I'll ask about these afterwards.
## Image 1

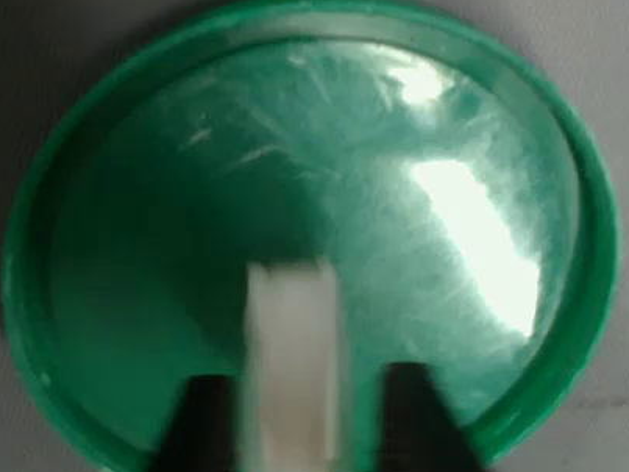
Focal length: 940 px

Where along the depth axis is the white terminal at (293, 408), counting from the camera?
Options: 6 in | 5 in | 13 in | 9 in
5 in
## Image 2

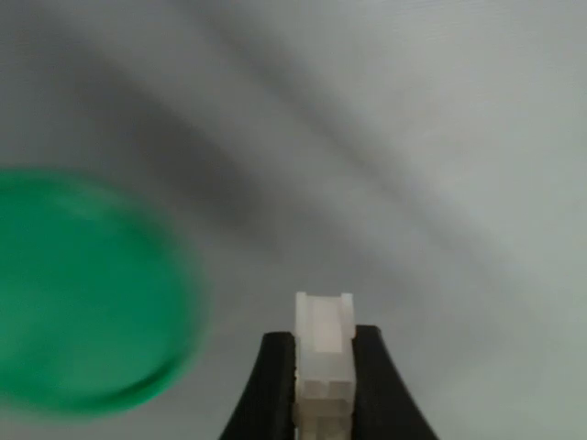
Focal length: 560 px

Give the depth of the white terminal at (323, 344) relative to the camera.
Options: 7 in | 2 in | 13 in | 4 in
4 in
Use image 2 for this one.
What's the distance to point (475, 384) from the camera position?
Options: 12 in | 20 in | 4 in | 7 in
7 in
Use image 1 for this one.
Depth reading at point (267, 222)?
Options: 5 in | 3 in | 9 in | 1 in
5 in
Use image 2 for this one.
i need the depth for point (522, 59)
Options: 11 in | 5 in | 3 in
5 in
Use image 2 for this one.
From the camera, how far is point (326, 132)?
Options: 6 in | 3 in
6 in
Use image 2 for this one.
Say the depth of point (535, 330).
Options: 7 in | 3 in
7 in
